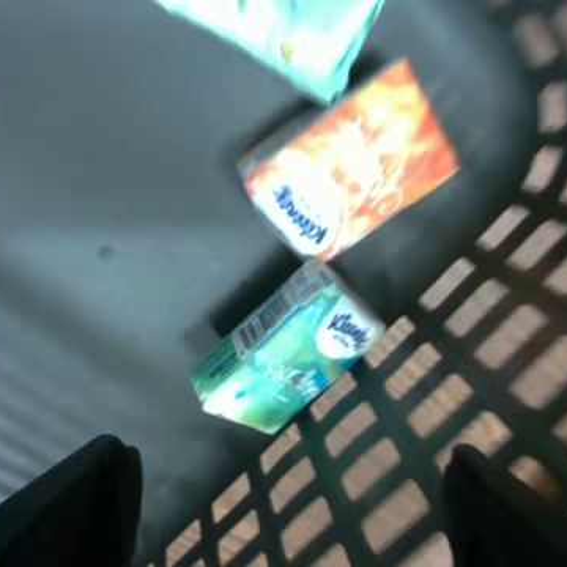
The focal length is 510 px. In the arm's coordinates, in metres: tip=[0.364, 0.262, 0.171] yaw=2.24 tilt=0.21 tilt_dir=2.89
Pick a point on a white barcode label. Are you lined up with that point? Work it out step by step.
White barcode label: at (276, 309)
Spot straight below the gripper: (231, 249)
Offset right in the image ≈ 0.017 m
Offset up in the image ≈ -0.020 m
Image right, in the arm's axes = (cos(yaw), sin(yaw)) = (cos(2.24), sin(2.24)) = (-0.620, 0.784)
Image up, in the arm's axes = (-sin(yaw), cos(yaw)) = (-0.784, -0.620)
Move = offset right · image right + offset up · image up = 0.017 · (-0.620, 0.784) + (-0.020) · (-0.784, -0.620) = (0.005, 0.026) m
Goal = tip + move = (0.364, 0.262) + (0.005, 0.026) = (0.369, 0.288) m
Length of the move = √(0.005² + 0.026²) = 0.026 m
Lined up (within 0.02 m)? 0.026 ≥ 0.02, so no
